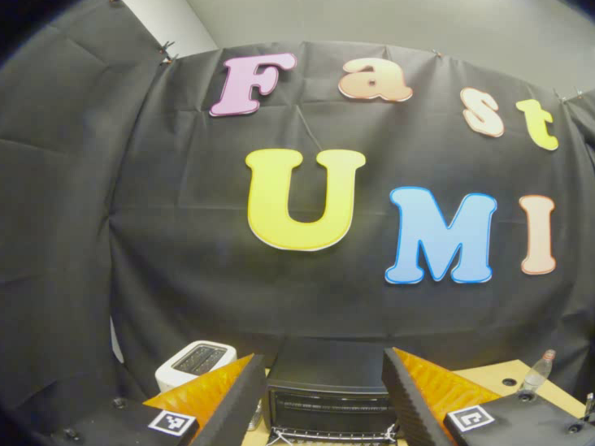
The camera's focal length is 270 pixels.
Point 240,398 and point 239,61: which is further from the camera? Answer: point 239,61
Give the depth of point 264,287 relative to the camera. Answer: 739 mm
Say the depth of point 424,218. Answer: 685 mm
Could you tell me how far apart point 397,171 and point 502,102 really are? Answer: 601 mm
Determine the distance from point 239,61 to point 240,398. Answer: 1164 mm
